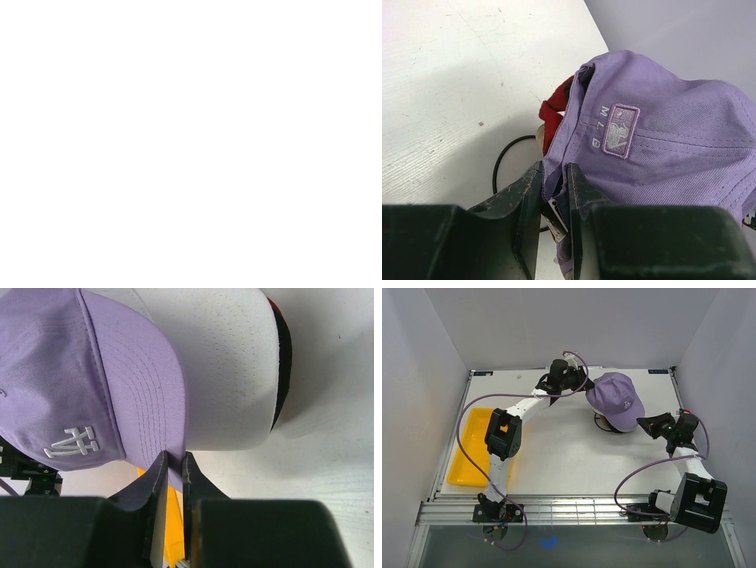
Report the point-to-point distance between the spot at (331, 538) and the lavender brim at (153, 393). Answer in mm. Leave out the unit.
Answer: 125
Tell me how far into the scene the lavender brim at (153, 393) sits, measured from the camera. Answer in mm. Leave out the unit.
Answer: 142
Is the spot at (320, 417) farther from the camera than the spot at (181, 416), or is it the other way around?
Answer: spot at (320, 417)
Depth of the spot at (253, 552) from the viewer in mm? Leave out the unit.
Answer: 29
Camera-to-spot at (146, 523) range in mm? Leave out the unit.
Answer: 63
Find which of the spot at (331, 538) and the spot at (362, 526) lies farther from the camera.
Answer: spot at (362, 526)
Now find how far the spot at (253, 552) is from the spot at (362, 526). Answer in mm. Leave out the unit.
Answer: 216
